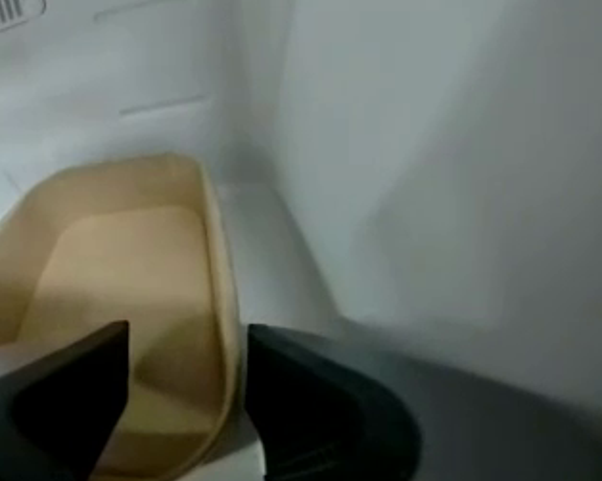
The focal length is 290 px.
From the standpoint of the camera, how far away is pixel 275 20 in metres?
0.104

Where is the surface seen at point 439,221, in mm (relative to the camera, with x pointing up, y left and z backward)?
(3, -29, -62)

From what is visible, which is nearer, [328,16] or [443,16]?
[443,16]

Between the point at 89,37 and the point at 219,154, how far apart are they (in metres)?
0.112

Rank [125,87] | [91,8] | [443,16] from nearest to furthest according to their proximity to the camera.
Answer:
[443,16], [91,8], [125,87]

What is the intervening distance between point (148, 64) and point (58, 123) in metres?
0.073

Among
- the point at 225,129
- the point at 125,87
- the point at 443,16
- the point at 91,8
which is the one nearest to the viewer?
the point at 443,16

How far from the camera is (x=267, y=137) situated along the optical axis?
0.559ft

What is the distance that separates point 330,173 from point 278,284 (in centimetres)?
7.4

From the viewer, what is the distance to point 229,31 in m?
0.134

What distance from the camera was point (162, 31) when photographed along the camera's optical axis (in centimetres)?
12.1

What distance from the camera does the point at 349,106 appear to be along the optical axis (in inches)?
3.17

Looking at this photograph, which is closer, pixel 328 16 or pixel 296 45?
pixel 328 16

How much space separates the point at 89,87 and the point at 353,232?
165 millimetres

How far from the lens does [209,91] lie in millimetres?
154

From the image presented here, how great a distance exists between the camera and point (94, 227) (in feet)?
0.408

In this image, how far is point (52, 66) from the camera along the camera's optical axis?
4.13 inches

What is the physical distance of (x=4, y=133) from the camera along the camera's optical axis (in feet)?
0.374

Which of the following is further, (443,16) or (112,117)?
(112,117)

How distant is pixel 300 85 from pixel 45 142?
16.9 centimetres

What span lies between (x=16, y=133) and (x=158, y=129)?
10.2 cm

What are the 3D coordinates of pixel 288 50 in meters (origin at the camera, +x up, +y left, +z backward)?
(0.076, 0.001, -0.105)

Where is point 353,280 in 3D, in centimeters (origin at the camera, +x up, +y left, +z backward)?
(-1.4, -1.9, -10.9)
